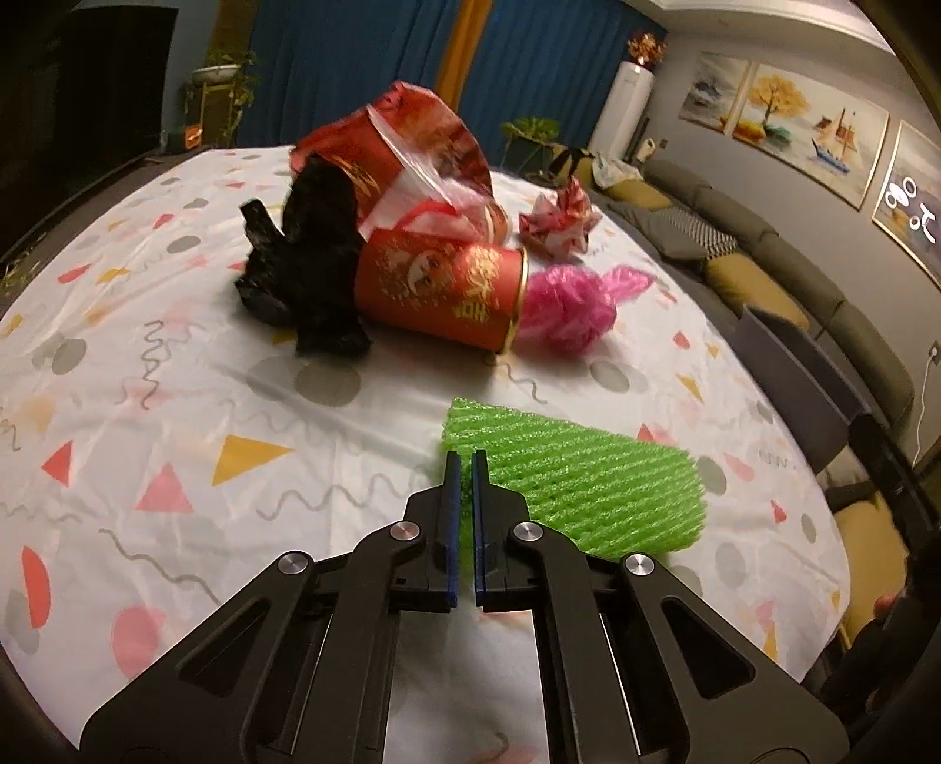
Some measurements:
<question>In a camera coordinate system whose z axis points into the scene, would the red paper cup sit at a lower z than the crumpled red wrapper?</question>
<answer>yes</answer>
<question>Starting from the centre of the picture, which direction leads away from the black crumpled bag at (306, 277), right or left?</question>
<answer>right</answer>
